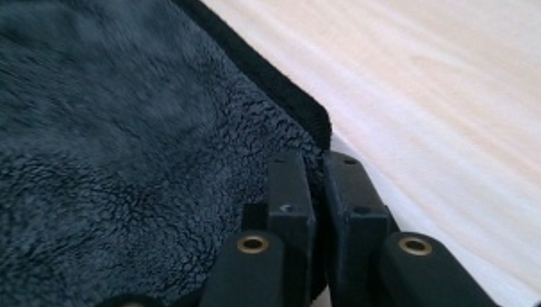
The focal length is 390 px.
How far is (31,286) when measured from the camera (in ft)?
0.337

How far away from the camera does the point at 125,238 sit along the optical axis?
115 millimetres

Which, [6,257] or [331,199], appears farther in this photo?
[6,257]

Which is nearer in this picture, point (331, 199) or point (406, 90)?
point (331, 199)

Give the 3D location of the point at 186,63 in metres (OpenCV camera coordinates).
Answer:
(-0.037, -0.040, 0.172)

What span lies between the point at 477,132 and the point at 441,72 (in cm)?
3.2

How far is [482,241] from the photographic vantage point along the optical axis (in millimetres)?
125

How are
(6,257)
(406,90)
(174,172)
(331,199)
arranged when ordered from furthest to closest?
(406,90) → (174,172) → (6,257) → (331,199)

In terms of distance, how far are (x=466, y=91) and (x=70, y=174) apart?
15.5cm

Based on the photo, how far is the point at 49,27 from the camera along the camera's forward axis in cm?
18.9

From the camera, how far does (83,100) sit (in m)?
0.167

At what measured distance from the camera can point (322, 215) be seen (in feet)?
0.298

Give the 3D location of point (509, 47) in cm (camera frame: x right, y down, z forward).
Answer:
(10.4, -4.6, 16.7)

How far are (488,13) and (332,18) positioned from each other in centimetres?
7.2

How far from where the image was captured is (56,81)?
0.174 m

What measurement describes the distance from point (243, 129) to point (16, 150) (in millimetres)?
88

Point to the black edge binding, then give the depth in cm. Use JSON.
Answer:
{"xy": [252, 65], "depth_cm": 16.6}

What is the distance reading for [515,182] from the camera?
134mm
